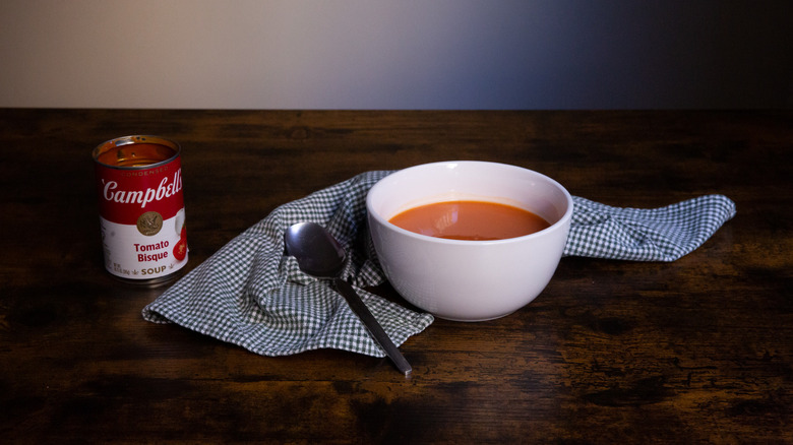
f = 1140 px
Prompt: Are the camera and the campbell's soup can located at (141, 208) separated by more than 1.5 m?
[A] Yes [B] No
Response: B

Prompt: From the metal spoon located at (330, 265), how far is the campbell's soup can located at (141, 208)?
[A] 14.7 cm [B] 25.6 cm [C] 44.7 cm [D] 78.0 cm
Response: A

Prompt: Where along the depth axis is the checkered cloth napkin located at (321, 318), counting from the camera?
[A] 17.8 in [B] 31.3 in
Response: B

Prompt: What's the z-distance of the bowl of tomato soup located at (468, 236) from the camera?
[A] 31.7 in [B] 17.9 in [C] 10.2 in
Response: A

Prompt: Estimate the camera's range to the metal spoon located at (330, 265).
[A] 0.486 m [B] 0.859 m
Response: B

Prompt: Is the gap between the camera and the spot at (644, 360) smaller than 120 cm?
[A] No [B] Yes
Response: B

